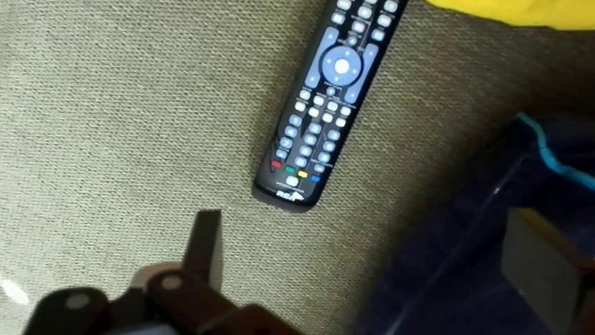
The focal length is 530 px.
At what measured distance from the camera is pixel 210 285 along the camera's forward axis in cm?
12.3

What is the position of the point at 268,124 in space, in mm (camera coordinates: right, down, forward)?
(-21, -31, 381)

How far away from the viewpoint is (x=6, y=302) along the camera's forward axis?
1.431ft

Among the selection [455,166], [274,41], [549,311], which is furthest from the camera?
[455,166]

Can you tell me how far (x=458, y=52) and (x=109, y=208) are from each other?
28.1cm

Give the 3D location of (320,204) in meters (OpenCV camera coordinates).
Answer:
(0.017, 0.028, 0.400)

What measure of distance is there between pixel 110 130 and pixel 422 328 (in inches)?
10.06

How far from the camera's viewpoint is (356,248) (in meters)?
0.412

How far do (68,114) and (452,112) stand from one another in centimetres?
27.7

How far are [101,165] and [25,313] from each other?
0.157 m

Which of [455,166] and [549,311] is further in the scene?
[455,166]

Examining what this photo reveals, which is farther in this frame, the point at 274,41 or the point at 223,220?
the point at 223,220

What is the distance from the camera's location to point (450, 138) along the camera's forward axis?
0.385m

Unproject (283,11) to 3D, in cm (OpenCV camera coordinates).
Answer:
(-1.0, -10.5, 35.5)

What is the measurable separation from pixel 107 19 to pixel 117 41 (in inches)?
0.63

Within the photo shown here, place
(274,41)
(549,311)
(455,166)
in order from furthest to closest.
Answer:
(455,166), (274,41), (549,311)

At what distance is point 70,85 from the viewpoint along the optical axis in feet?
1.220

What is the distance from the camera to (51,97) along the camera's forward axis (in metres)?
0.376

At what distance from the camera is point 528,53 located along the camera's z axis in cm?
36.6

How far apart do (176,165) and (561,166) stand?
0.828 feet

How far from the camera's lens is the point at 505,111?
0.379m

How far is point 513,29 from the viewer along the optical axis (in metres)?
0.361
